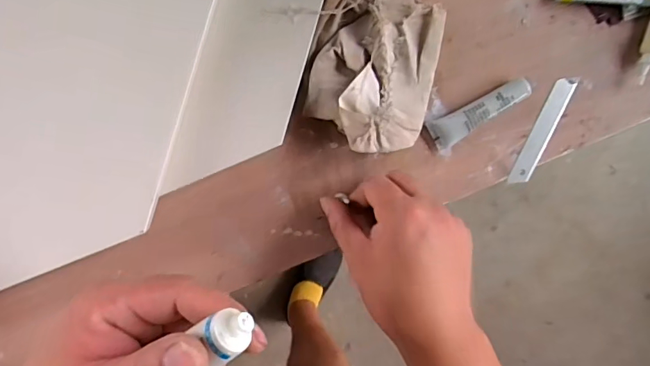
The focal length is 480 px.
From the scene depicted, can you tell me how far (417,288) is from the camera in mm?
331

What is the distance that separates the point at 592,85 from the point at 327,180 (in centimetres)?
24.3

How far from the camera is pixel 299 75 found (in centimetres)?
37.4

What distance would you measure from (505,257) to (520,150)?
85.8 cm

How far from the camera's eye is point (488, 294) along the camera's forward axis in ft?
4.00

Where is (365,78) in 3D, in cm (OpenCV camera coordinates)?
(3.1, -8.0, 36.8)

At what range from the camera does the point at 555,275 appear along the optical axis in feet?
4.06

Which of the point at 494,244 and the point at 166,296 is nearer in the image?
the point at 166,296

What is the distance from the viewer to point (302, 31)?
368 millimetres

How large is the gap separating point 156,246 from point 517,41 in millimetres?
340

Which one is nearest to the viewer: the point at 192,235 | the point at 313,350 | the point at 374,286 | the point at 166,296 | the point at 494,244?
the point at 166,296

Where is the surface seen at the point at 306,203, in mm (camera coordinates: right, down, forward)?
(-16, 17, 405)

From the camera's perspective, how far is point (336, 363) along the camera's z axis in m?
0.85

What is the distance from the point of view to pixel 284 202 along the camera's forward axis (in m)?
0.40

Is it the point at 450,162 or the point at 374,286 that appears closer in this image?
the point at 374,286

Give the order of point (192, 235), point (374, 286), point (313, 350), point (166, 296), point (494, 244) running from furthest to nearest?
1. point (494, 244)
2. point (313, 350)
3. point (192, 235)
4. point (374, 286)
5. point (166, 296)

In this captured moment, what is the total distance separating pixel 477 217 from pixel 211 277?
915 mm

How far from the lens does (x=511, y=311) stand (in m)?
1.21

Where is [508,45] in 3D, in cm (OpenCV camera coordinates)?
(15.3, -11.5, 40.9)

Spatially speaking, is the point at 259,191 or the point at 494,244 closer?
the point at 259,191

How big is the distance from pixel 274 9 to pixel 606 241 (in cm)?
117.5

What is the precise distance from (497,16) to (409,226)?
20.4cm

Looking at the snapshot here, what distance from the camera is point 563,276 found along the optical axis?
1244mm
